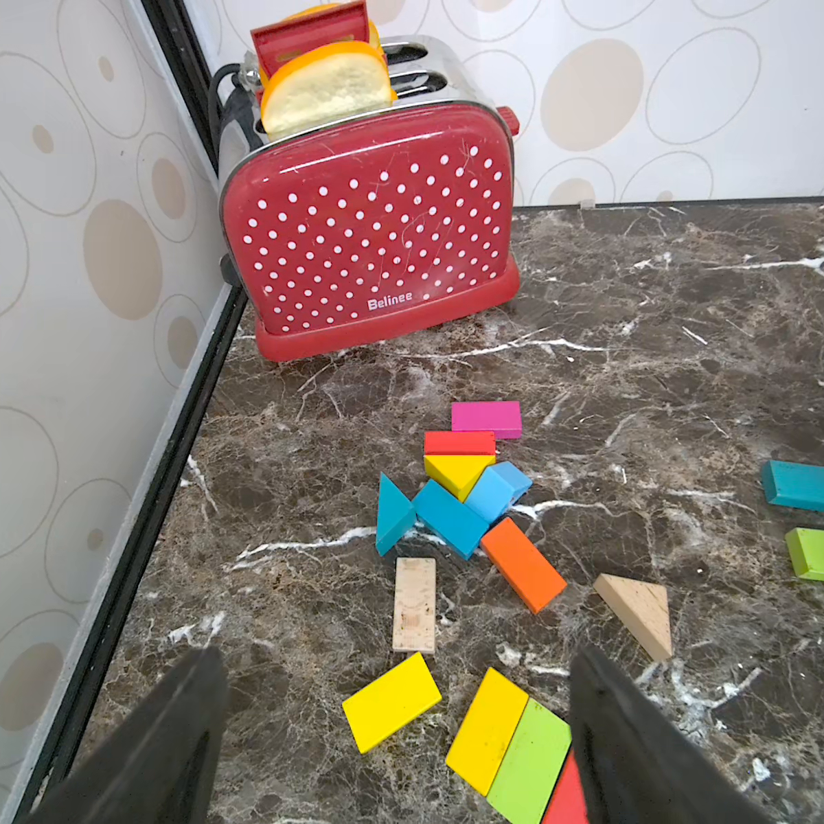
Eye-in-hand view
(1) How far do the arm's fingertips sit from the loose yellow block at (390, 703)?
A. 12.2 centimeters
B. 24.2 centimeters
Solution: B
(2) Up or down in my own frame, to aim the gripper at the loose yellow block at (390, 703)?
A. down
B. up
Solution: A
